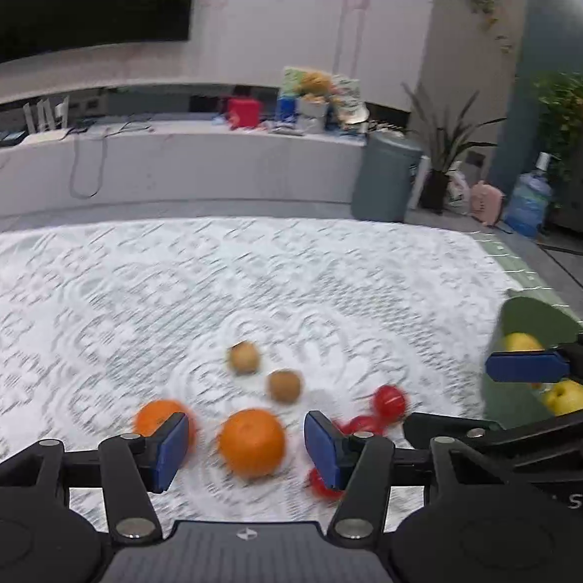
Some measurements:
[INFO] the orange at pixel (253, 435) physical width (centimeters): 4.3
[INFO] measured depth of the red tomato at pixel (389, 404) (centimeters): 27.5
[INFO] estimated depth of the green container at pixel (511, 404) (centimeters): 24.1
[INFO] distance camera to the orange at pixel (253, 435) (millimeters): 228
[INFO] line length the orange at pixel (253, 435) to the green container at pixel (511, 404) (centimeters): 21.0
